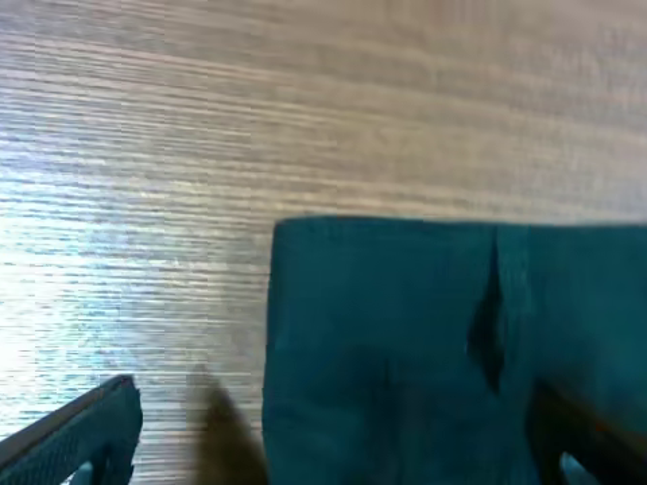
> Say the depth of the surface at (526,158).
16.8 centimeters from the camera.
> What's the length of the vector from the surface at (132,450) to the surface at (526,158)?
~16.1 centimeters
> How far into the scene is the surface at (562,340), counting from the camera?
Maybe 15.2 centimeters.
